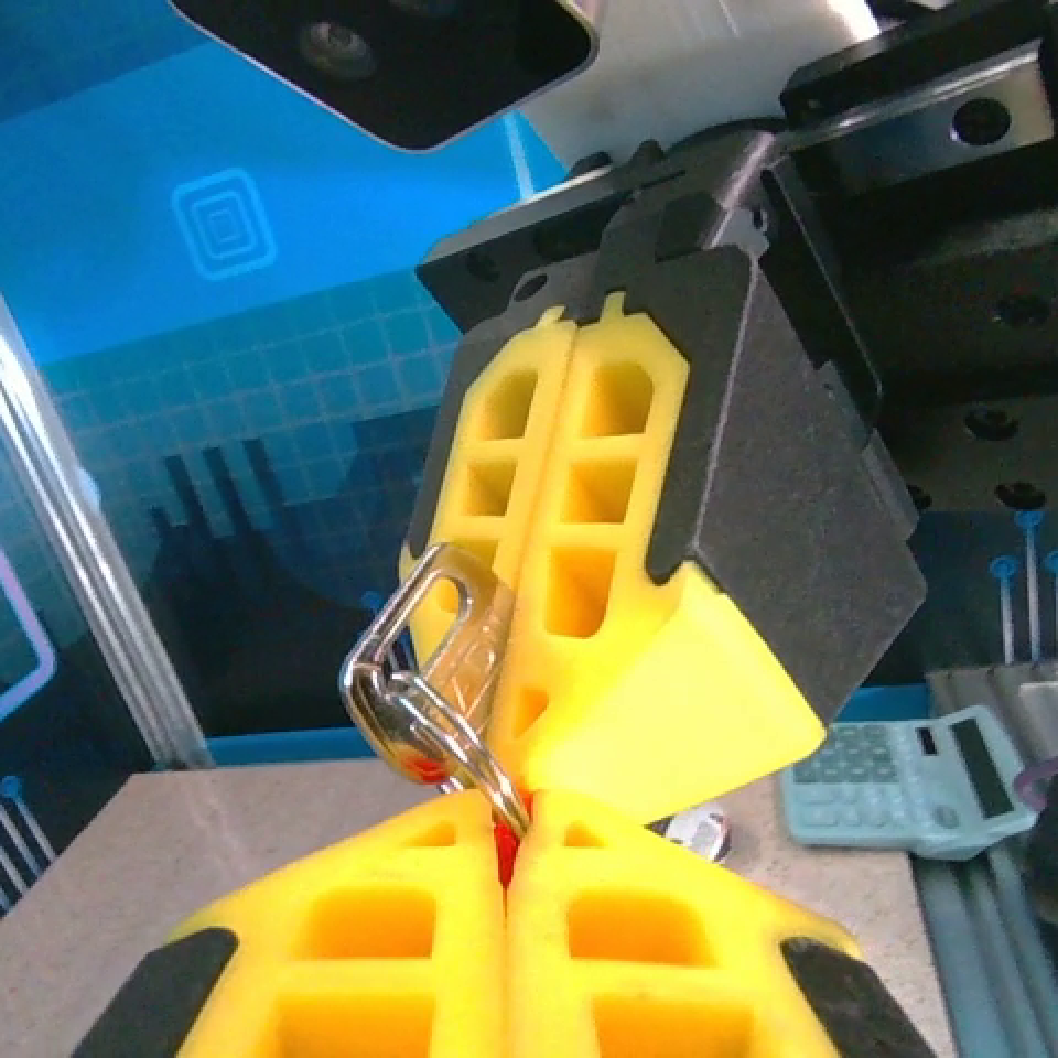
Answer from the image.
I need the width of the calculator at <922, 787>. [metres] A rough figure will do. 0.14 metres or so.
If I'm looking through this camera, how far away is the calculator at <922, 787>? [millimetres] It's roughly 553 millimetres from the lens.
